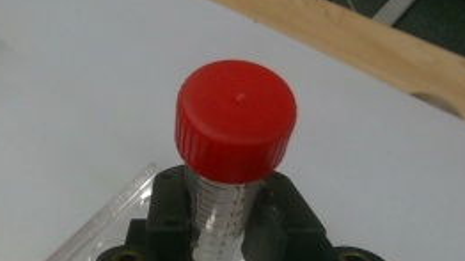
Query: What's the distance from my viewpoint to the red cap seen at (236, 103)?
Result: Maybe 5.9 cm.
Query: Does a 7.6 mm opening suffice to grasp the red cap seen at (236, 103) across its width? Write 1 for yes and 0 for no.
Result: 0
